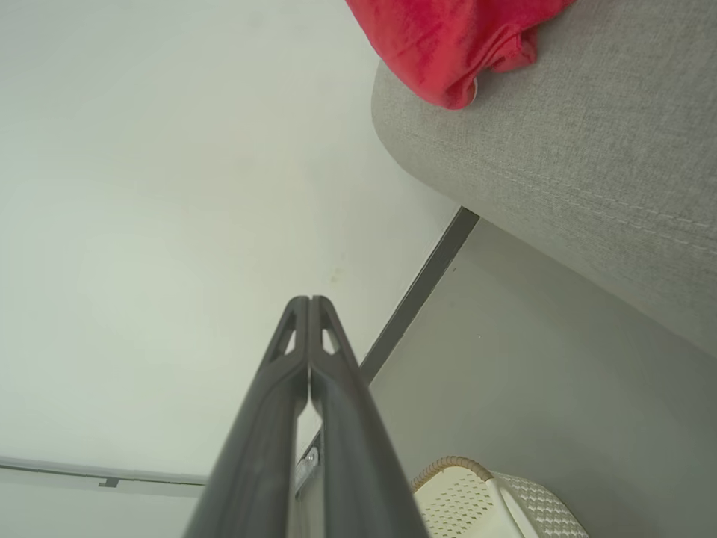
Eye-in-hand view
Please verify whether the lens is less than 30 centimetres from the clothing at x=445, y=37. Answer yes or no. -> yes
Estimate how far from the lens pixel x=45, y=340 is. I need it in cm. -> 58.6 centimetres
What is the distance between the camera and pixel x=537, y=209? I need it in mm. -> 241 millimetres
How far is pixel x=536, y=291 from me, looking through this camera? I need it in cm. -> 57.6 centimetres
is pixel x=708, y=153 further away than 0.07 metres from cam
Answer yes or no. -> yes
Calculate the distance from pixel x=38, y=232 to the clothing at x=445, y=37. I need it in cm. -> 60.5 centimetres
